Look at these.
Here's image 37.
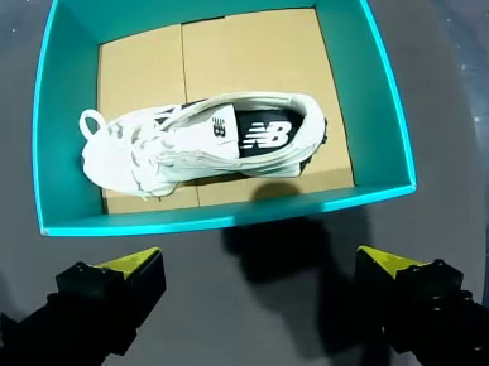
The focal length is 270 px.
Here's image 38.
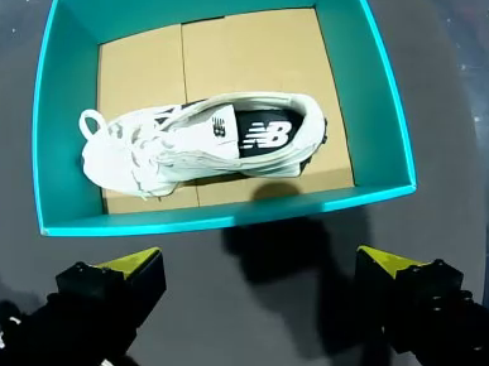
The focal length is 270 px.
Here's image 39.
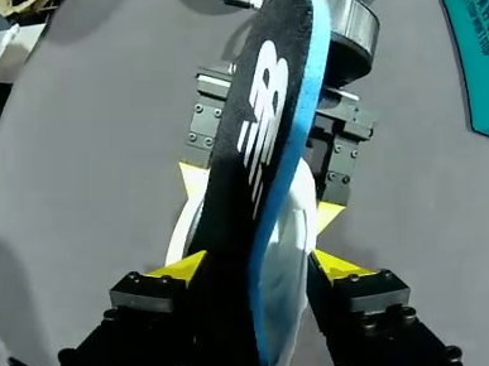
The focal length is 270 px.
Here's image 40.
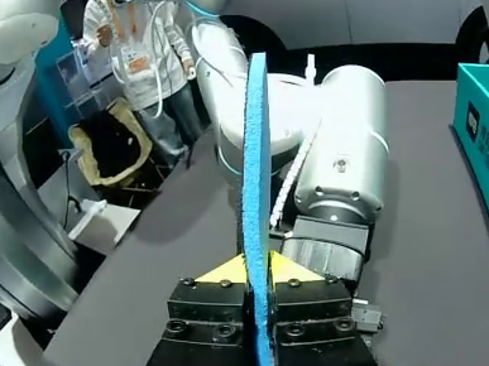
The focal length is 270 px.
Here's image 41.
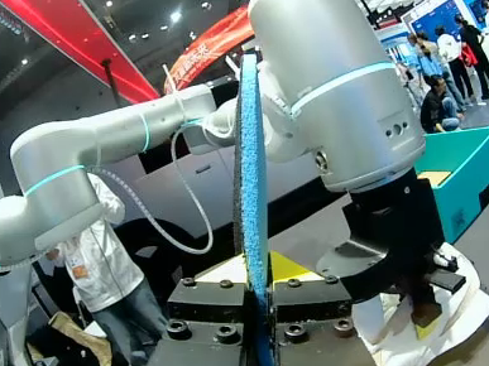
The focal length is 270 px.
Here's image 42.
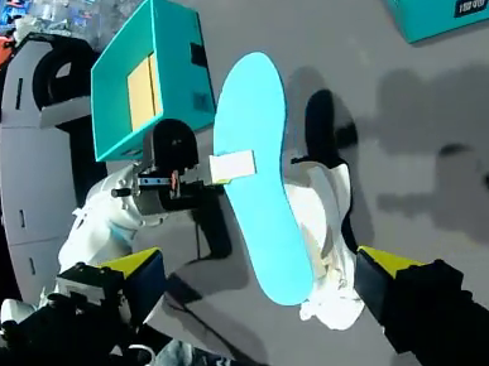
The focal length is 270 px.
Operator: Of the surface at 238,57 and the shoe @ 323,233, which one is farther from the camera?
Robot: The surface at 238,57 is further.
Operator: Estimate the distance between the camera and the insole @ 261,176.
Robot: That's 239 millimeters.
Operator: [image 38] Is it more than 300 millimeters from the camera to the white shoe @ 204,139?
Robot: No
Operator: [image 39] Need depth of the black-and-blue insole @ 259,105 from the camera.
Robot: Around 101 millimeters.
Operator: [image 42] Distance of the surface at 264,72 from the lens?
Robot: I'd estimate 249 millimeters.
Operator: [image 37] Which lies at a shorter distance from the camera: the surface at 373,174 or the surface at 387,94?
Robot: The surface at 387,94 is nearer.
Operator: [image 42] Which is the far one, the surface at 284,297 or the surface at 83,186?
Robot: The surface at 83,186 is the more distant one.
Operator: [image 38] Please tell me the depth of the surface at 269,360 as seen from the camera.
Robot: It's roughly 343 millimeters from the lens.
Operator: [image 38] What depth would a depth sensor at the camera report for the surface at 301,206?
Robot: About 210 millimeters from the camera.
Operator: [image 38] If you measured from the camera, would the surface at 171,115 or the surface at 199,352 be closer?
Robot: The surface at 171,115 is closer to the camera.
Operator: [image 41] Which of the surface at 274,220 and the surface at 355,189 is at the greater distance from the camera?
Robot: The surface at 274,220, it's more distant.
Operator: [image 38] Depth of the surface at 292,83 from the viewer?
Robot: Maybe 347 millimeters.
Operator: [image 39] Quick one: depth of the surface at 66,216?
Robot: About 232 millimeters.
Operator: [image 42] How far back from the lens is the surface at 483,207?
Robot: The depth is 265 millimeters.
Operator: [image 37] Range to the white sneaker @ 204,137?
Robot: About 250 millimeters.
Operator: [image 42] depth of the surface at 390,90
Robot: Roughly 334 millimeters.
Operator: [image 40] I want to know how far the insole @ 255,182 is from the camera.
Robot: Close to 99 millimeters.
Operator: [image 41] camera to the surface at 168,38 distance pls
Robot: Roughly 6441 millimeters from the viewpoint.
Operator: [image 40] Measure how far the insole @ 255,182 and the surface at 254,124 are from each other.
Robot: That's roughly 23 millimeters.
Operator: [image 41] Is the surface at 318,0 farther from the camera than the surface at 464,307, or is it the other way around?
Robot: The surface at 464,307 is further.
